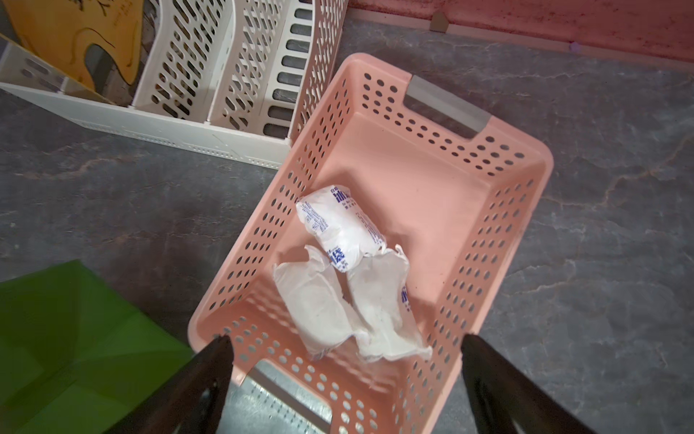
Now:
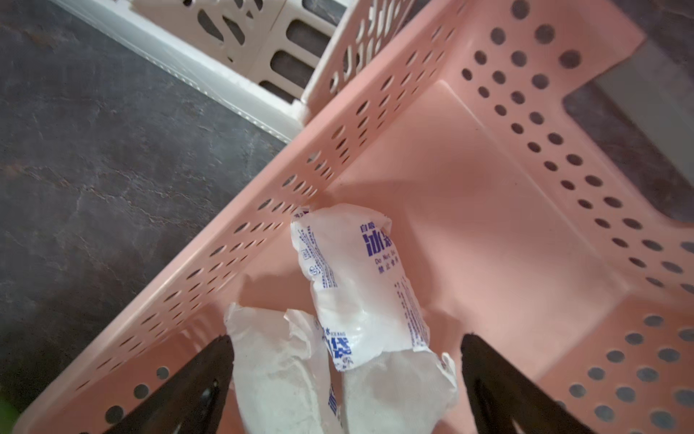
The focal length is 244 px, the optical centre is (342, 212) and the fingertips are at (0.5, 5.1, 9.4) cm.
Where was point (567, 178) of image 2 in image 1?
[428, 138]
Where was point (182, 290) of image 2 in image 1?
[244, 256]
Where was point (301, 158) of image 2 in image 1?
[293, 161]
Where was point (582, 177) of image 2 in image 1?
[432, 135]
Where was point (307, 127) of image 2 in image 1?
[293, 147]
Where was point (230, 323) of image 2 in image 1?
[276, 277]
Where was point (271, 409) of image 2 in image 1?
[310, 304]
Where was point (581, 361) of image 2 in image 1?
[476, 230]
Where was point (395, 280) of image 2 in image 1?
[356, 211]
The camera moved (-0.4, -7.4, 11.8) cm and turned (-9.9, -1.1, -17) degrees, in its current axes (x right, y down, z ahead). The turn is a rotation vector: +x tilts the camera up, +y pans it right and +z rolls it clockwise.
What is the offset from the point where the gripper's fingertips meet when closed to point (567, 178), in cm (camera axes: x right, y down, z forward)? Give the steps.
Match in image 1: (428, 138)
Lens distortion: small
With the camera's turn undone = (428, 138) rotated by (9.9, 1.1, 17) degrees = (464, 121)
Parallax in x = 464 − 567 = -103 px
Pixels from centre = 464 − 342 = 122 px
Depth = (focal length × move right − pixels from centre × move ahead) / parallax = (244 × (-0.4) − 122 × 11.8) / (-103) = (-97.6 − 1439.6) / (-103) = -1537.2 / (-103) = 14.9 cm
Right of the camera ≈ 13.8 cm
Down from the camera ≈ -1.9 cm
Offset = (right, down, depth) − fingertips = (13.8, -1.9, 14.9) − (0.5, 5.1, 9.4) = (13.3, -7.0, 5.5) cm
If I closed now, would that point be between the fingertips? no
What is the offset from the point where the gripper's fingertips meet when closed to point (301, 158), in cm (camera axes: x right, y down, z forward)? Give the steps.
Match in image 1: (293, 161)
Lens distortion: small, but non-square pixels can throw off triangulation
Depth by eye ≈ 10.3 cm
Right of the camera ≈ -1.7 cm
Down from the camera ≈ -2.1 cm
Offset = (right, down, depth) − fingertips = (-1.7, -2.1, 10.3) − (0.5, 5.1, 9.4) = (-2.2, -7.2, 0.9) cm
If I closed now, would that point be between the fingertips? no
